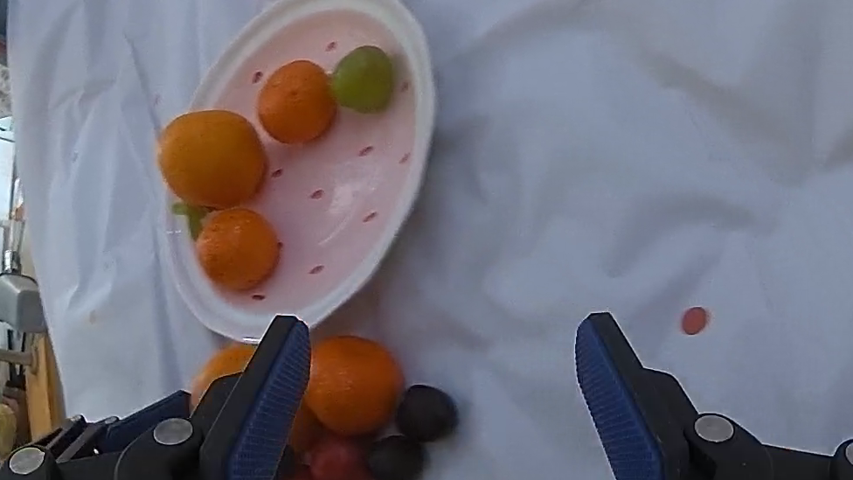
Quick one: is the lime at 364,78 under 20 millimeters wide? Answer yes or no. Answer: No
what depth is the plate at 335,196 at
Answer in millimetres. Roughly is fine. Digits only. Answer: 272
